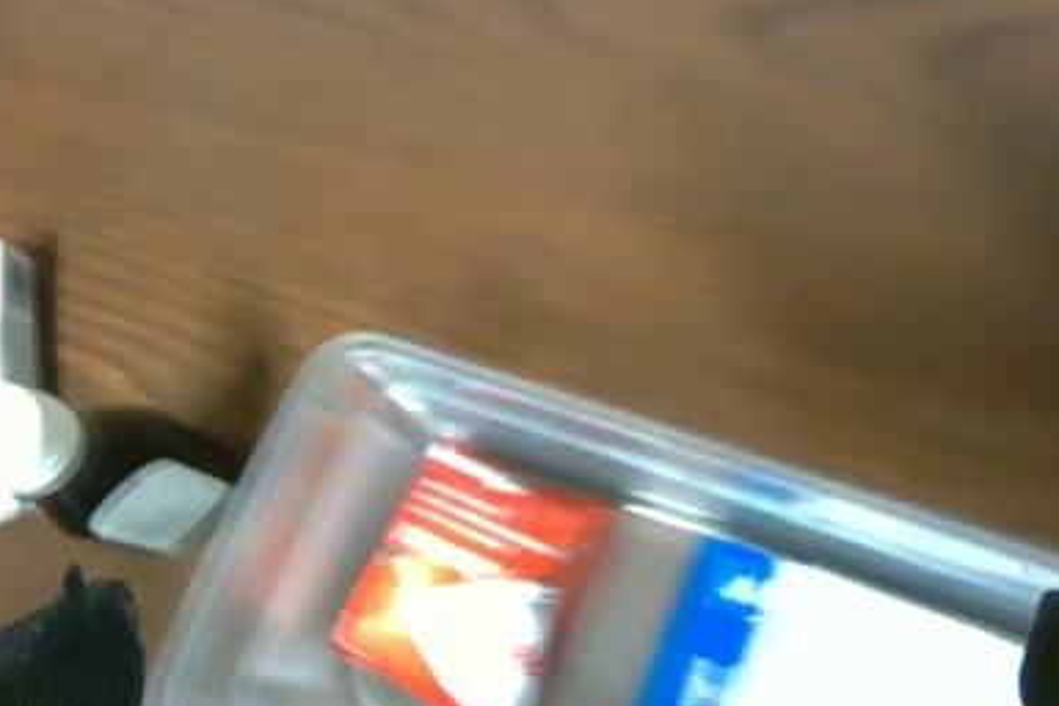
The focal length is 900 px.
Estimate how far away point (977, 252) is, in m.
0.363
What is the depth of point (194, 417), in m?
0.387
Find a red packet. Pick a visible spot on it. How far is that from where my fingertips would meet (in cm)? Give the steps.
Where the fingertips would meet: pixel (577, 658), depth ≈ 9.5 cm
Red packet: pixel (472, 572), depth ≈ 30.0 cm
Ahead = object depth - fingertip depth = 30.0 - 9.5 = 20.5 cm
Right of the fingertips ≈ -3.5 cm
Down from the fingertips ≈ 4.7 cm
Total distance = √(ahead² + right² + down²) = √(20.5² + (-3.5)² + 4.7²) = 21.3 cm
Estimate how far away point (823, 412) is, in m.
0.348
